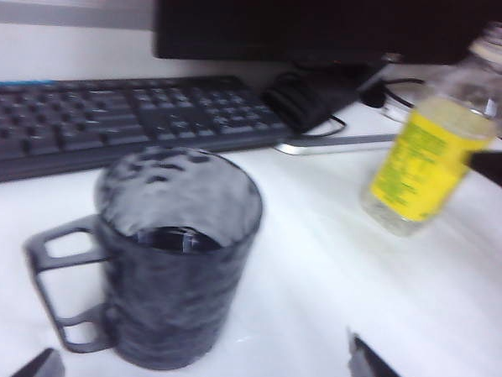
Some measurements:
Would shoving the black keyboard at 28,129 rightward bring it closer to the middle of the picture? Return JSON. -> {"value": "yes"}
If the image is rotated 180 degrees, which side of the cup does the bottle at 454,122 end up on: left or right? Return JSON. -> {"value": "left"}
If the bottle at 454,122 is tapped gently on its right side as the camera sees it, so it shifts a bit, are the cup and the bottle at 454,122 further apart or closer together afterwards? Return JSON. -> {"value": "closer together"}
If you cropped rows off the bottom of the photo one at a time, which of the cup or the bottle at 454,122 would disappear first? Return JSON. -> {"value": "the cup"}
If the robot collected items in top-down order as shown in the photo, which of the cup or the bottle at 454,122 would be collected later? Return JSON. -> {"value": "the cup"}
